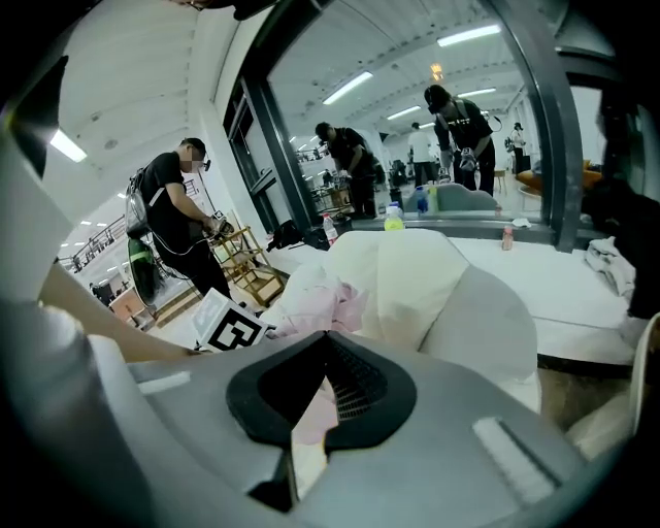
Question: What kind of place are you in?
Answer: You are in a large, bright indoor room with a white ceiling, long ceiling lights and big dark-framed glass panes.

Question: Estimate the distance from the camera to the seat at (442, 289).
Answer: 0.306 meters.

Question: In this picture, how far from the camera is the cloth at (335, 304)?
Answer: 0.263 meters.

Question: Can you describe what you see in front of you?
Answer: A pink cloth lies on a pale, padded seat, with several bottles behind it. On the left, a person in dark clothes wearing a backpack stands near a wooden chair and holds something in their hands. More people can be seen in the large glass pane behind the seat.

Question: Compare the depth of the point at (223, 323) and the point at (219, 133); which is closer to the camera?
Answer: The point at (223, 323).

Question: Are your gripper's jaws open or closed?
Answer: The gripper looks partly open, with a gap between its jaws.

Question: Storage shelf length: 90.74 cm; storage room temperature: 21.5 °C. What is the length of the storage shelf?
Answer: 90.74 cm

